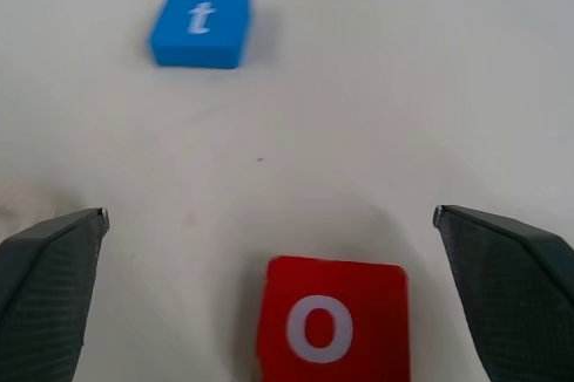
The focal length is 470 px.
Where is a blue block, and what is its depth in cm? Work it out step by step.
Position in the image: (201, 27)
Opposite edges: (155, 26), (246, 31)
Apparent span = sqrt((246 - 155)^2 + (31 - 26)^2) = 91 px
Physical span ≈ 3.3 cm
Distance from the camera = focal length * physical span / apparent span = 470 * 3.3 / 91 = 17.0 cm
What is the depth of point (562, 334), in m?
0.063
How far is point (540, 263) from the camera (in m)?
0.068
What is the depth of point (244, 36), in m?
0.160
